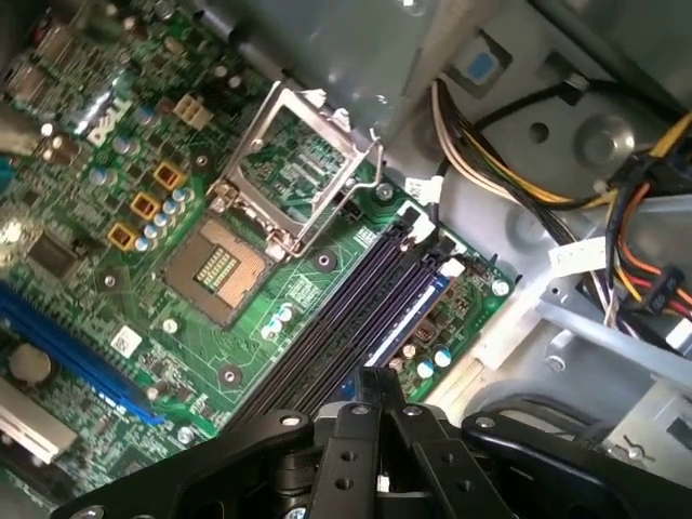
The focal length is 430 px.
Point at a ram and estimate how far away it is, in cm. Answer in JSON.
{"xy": [408, 311], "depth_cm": 19.8}
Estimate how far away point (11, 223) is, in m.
0.21
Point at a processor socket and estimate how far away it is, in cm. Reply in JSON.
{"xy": [221, 266], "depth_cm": 20.7}
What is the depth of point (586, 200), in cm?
18.8
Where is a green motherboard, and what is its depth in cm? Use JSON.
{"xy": [270, 298], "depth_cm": 20.9}
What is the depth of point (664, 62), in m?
0.18
